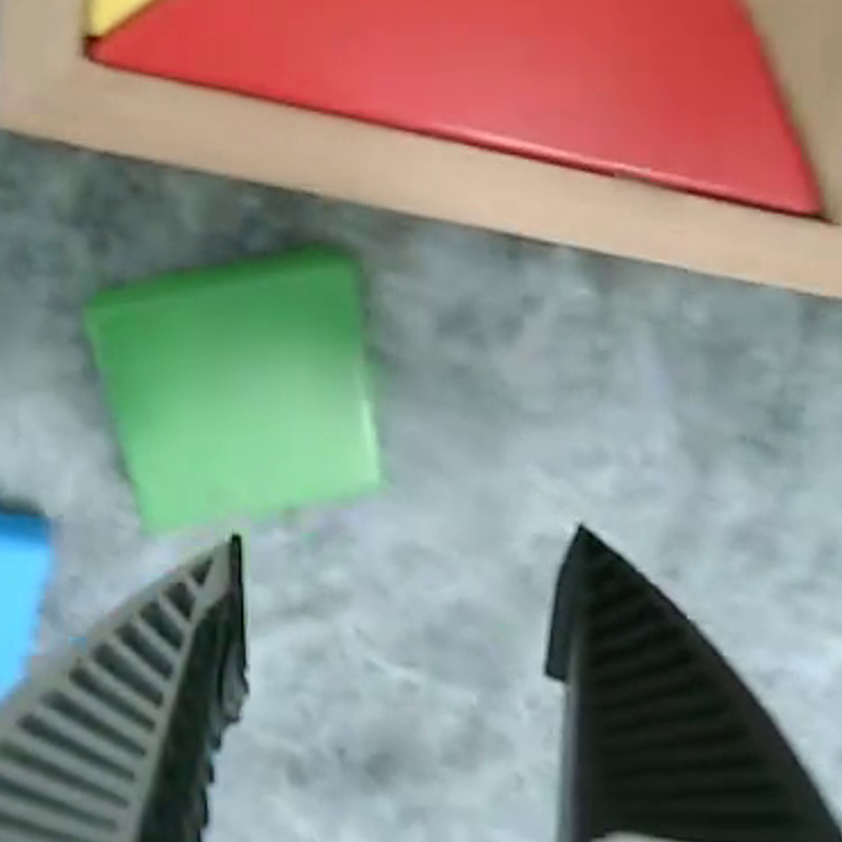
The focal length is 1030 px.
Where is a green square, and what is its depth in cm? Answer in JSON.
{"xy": [235, 374], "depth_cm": 13.6}
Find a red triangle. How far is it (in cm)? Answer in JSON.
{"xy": [549, 26], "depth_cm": 12.1}
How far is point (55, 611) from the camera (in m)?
0.16
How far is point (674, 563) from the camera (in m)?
0.17
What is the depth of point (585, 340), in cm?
14.8
